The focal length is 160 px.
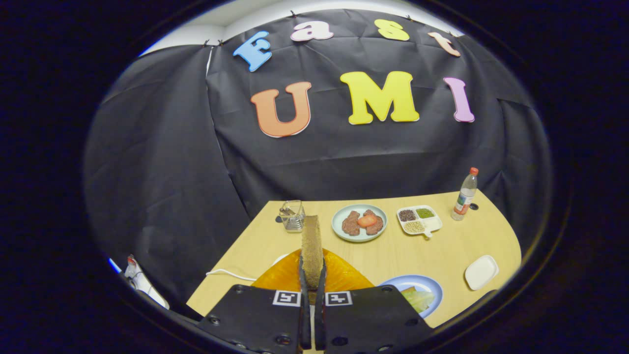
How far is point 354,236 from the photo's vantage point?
484 millimetres

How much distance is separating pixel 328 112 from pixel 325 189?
44.1 cm

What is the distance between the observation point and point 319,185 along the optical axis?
0.82 m

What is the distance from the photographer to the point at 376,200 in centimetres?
66.2

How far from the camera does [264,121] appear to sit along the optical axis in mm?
724

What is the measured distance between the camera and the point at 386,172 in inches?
28.86

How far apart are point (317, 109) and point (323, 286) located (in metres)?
0.76

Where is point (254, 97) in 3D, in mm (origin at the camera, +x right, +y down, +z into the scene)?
(-343, -504, 674)

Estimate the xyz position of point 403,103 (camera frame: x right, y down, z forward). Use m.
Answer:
(0.397, -0.412, 0.583)

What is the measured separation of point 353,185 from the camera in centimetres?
79.0

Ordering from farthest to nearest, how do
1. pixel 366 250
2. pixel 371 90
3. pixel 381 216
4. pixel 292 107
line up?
pixel 292 107
pixel 371 90
pixel 381 216
pixel 366 250

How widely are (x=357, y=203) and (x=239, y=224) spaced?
2.426ft

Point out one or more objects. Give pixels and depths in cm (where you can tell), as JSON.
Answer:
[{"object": "white empty tray", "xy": [482, 272]}, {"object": "tomato slice", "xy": [361, 221], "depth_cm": 52.5}, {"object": "glass container", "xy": [293, 216]}, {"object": "wooden table", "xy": [457, 243]}, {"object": "bottle", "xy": [465, 195]}, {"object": "white cable", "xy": [228, 273]}]

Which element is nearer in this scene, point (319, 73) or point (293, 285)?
point (293, 285)

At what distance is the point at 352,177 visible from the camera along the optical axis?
0.78 meters

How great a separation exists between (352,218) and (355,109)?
0.54 meters

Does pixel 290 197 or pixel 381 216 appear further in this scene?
pixel 290 197

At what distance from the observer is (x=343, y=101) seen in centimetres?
64.5
